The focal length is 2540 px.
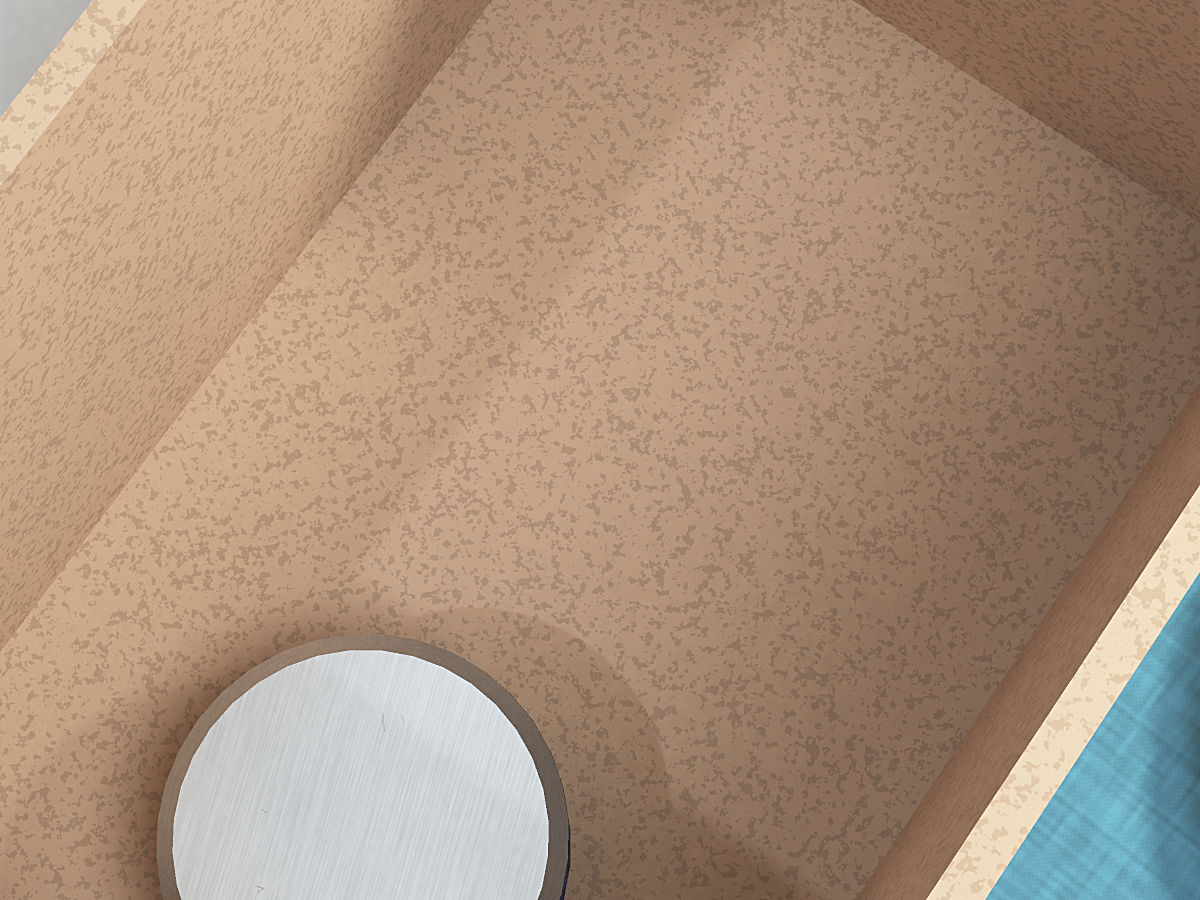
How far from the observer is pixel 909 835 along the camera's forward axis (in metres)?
0.518

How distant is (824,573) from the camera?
0.566 meters

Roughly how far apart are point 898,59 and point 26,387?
22.6 cm

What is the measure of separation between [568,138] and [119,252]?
0.143 metres

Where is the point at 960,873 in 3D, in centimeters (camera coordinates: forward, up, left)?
(38.6, -6.4, -5.5)

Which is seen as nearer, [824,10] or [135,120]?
[135,120]

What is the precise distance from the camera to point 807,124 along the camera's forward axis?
1.933 ft

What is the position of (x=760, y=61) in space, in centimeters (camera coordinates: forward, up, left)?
(59.3, 9.1, -3.7)

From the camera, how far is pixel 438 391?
0.575 metres

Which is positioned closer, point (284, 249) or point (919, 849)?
point (919, 849)

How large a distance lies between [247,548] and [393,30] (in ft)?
0.392

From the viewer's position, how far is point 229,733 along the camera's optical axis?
0.524 metres

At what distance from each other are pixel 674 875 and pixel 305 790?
86mm

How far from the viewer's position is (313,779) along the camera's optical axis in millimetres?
521

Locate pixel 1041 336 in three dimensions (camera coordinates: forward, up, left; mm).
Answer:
(578, 26, -100)

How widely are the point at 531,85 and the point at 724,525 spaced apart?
113 millimetres

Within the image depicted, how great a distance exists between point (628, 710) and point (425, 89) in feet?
0.500

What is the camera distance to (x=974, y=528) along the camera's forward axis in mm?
568

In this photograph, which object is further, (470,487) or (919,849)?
(470,487)

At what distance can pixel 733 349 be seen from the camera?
0.577m

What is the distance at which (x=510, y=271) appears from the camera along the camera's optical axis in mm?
582
